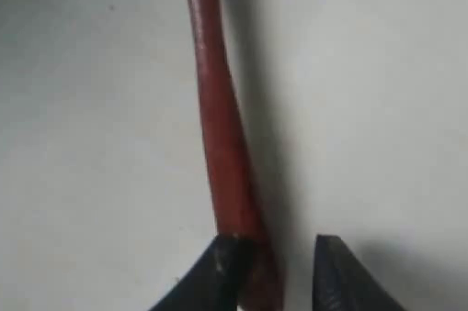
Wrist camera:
What lateral correction lines the TCP up with the dark wooden spoon? Round it. -> The lateral shift required before the jaws line up with the dark wooden spoon is 1 centimeter left.
I want to point straight at the dark wooden spoon. In my camera view, up or down? -> In the wrist camera image, pointing straight at the dark wooden spoon requires the gripper to move up.
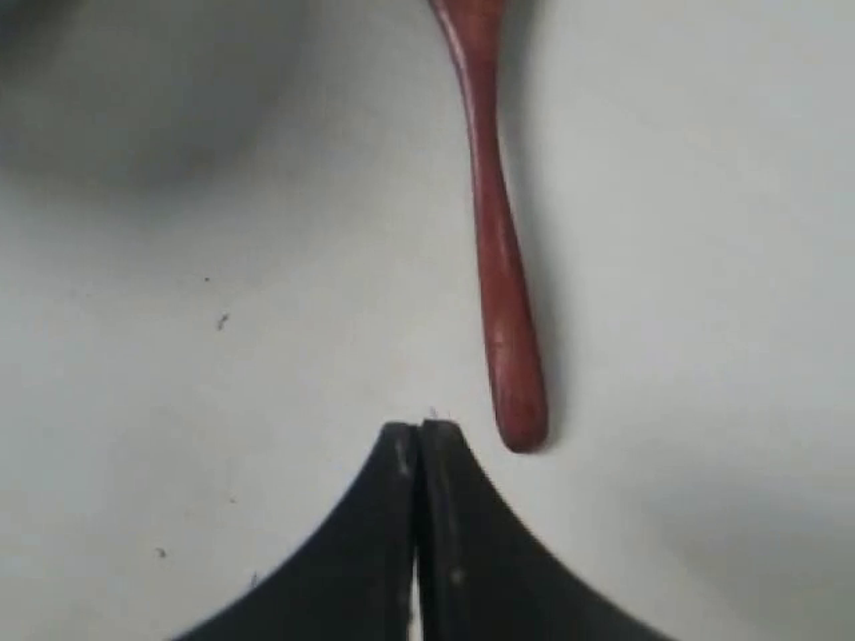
I want to point straight at the dark wooden spoon. In my camera view, up or down? -> In the wrist camera image, pointing straight at the dark wooden spoon requires the gripper to move up.
